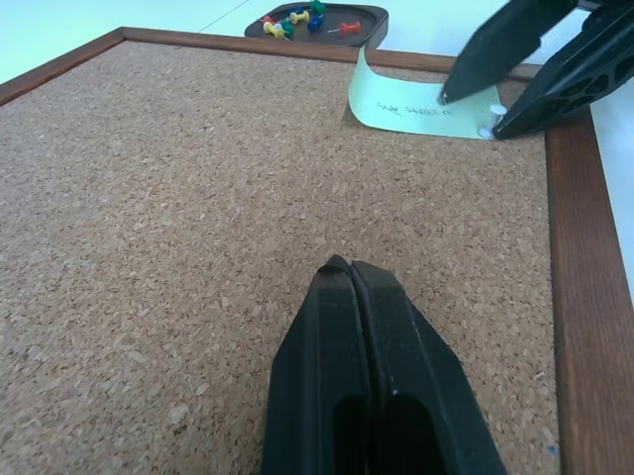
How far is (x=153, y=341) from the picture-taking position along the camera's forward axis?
0.098 m

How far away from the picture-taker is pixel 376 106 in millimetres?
180

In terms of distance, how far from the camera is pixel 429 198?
0.437 ft

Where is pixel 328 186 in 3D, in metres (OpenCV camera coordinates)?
(0.004, -0.019, 0.140)

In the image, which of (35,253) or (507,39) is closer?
(35,253)

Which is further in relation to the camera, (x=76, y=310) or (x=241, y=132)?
(x=241, y=132)

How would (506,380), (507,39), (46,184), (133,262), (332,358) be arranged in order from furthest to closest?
(507,39) > (46,184) > (133,262) > (506,380) > (332,358)

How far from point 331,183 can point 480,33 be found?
0.344 ft

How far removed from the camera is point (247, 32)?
26.4 centimetres

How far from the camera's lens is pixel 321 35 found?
25.7 centimetres

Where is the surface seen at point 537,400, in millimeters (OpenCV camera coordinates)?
(49, 36, 85)

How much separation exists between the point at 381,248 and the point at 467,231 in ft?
0.093

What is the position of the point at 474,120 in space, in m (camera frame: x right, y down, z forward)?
(0.068, -0.052, 0.168)

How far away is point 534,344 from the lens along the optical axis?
94 millimetres

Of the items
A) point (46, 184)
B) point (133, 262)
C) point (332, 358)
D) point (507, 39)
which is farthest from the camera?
point (507, 39)

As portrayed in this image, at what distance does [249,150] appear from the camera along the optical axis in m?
0.158

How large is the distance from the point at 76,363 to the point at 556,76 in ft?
0.592

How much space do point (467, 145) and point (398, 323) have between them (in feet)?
0.355

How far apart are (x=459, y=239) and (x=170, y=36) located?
0.779ft

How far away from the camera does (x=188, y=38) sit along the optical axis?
0.821 ft

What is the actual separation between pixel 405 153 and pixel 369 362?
0.350ft

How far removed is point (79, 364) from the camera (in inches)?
3.73

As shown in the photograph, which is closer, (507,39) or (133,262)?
(133,262)
